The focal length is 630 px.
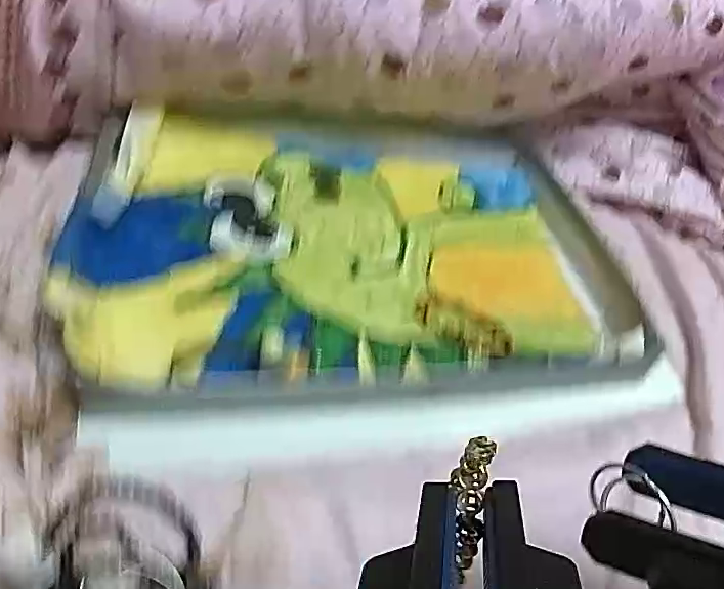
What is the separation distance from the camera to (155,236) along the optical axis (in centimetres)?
38.3

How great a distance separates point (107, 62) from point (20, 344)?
0.190m

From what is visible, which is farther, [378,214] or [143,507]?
[378,214]

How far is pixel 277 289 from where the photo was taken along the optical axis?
0.375m

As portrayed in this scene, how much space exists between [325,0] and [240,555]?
323mm

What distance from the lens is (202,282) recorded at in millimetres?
366

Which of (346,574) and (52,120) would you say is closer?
(346,574)

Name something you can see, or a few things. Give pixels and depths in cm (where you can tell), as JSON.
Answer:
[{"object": "colourful cartoon cloth", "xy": [346, 265], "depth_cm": 40.5}, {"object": "silver ring", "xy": [618, 486]}, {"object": "gold chain", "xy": [471, 470]}]

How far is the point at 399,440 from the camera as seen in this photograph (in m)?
0.314

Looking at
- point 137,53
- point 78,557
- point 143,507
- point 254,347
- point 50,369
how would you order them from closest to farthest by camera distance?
1. point 78,557
2. point 143,507
3. point 50,369
4. point 254,347
5. point 137,53

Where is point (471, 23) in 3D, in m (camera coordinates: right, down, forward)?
(0.069, -0.186, 0.397)

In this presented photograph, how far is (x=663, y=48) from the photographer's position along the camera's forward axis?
0.428m

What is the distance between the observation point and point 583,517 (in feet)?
0.964

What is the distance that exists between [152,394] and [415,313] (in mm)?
173

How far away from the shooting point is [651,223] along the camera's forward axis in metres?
0.531

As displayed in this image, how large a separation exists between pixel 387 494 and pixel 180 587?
0.348 feet

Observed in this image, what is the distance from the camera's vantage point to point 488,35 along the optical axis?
40.2 centimetres

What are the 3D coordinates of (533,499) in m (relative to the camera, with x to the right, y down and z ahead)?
(0.085, 0.104, 0.299)
